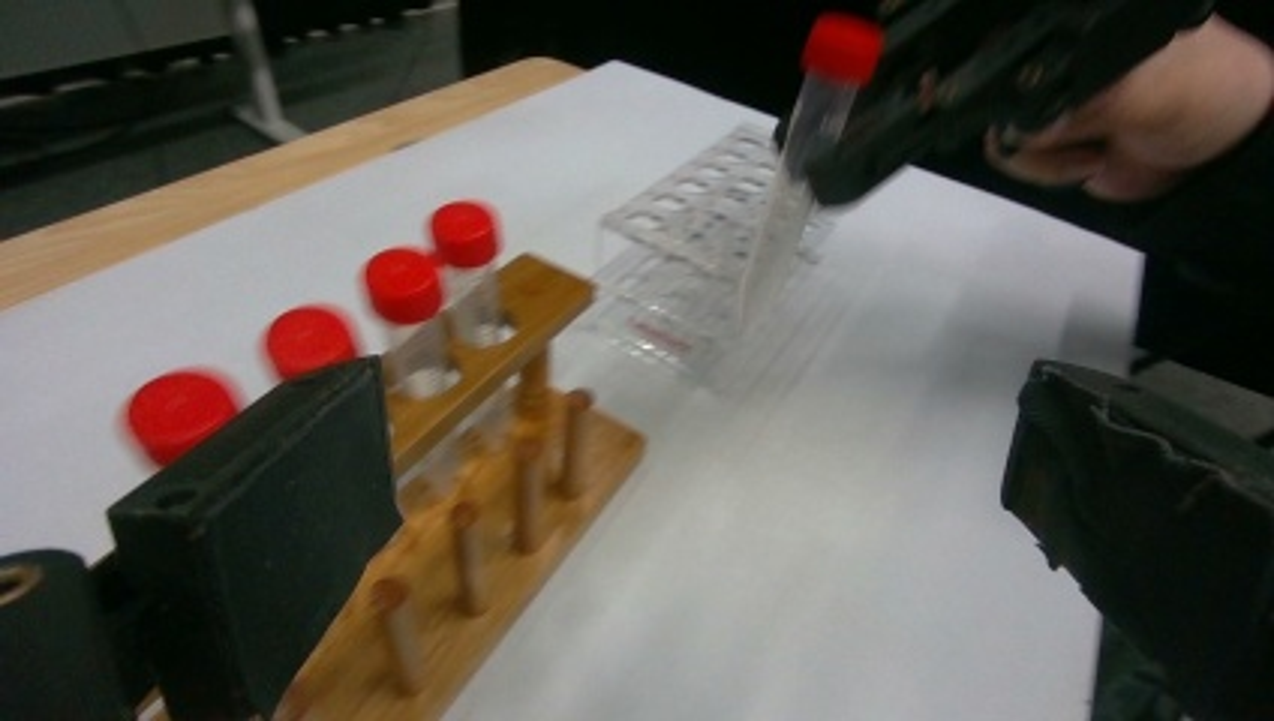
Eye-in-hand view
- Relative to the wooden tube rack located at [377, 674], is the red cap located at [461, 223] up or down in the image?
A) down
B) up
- B
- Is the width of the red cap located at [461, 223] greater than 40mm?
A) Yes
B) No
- B
